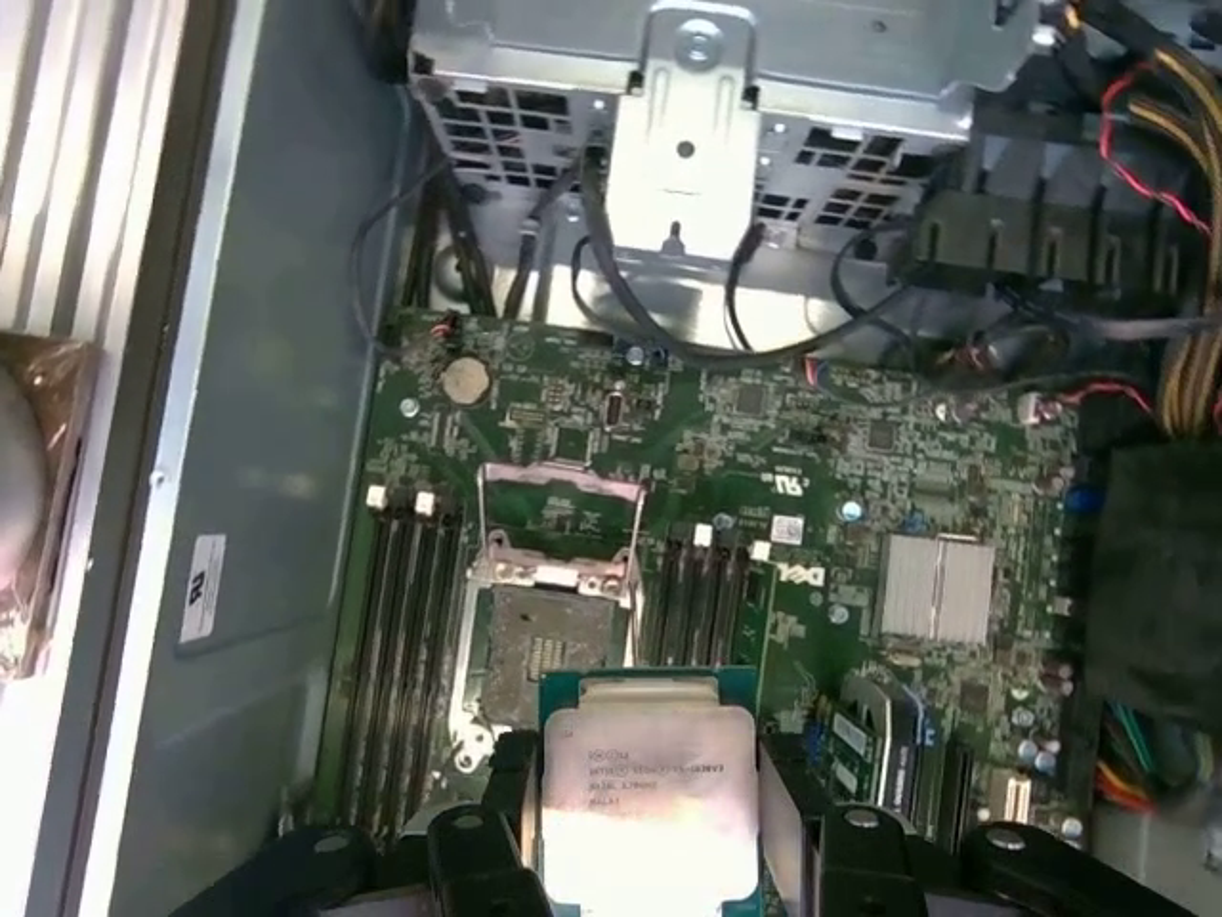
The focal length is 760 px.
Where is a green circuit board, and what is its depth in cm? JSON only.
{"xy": [783, 463], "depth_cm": 32.6}
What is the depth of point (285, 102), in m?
0.217
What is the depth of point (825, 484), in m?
0.325
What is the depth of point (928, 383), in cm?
31.7
